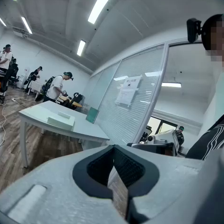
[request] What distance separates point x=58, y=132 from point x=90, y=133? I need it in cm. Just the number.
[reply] 34.1
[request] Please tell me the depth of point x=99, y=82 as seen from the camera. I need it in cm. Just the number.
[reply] 241.0
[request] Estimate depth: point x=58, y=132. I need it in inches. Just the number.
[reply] 23.2
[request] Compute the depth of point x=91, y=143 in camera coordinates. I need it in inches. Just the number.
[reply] 54.0
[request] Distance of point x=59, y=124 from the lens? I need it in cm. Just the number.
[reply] 58.5
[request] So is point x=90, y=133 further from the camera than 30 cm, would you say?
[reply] Yes.
